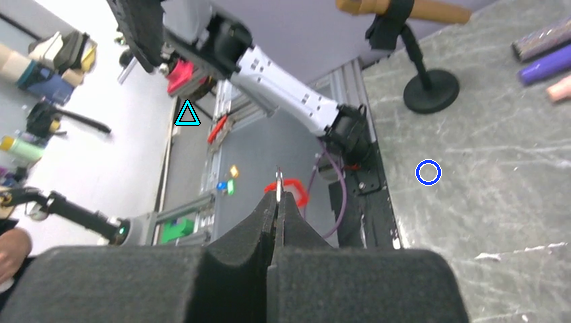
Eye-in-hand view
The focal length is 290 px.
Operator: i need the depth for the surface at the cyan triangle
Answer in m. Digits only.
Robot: 3.08
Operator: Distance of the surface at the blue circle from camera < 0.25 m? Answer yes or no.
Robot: No
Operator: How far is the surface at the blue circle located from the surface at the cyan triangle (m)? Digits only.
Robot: 2.92
